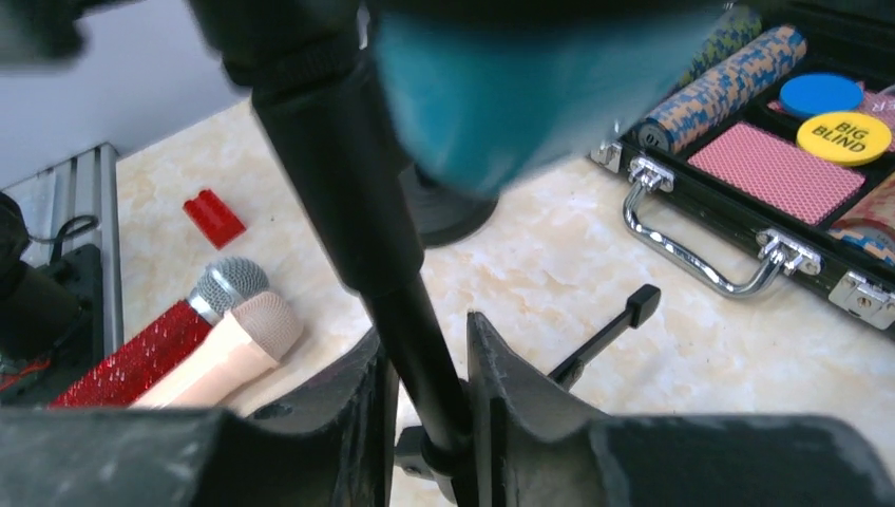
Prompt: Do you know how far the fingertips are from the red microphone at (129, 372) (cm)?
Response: ~25.8 cm

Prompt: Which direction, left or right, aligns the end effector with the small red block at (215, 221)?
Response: Left

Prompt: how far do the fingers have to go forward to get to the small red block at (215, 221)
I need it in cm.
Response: ~20.9 cm

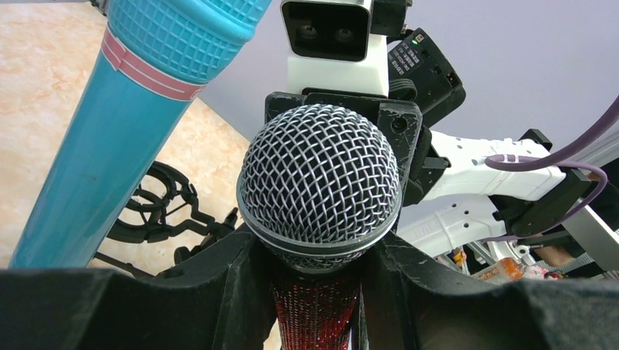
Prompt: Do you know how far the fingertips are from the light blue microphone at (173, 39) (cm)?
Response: ~9.2 cm

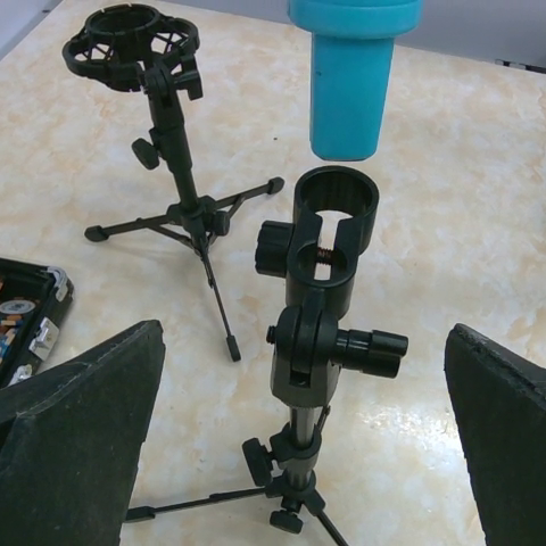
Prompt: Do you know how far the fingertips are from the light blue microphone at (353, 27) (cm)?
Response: ~8.5 cm

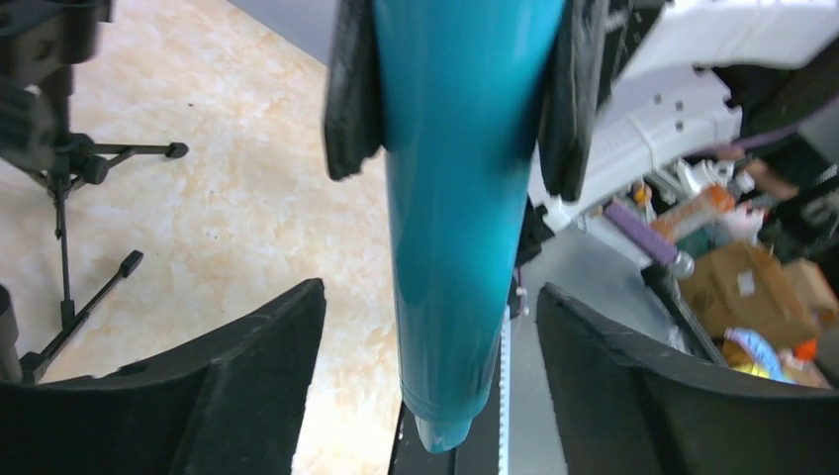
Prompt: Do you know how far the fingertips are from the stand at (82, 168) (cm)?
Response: ~30.1 cm

